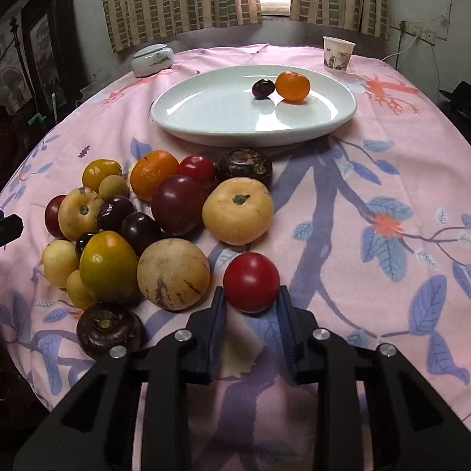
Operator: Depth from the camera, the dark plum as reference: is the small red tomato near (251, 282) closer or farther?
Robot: closer
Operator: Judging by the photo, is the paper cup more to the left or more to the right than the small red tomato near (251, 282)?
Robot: right
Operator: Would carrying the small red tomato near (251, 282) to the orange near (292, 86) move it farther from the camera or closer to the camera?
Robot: farther
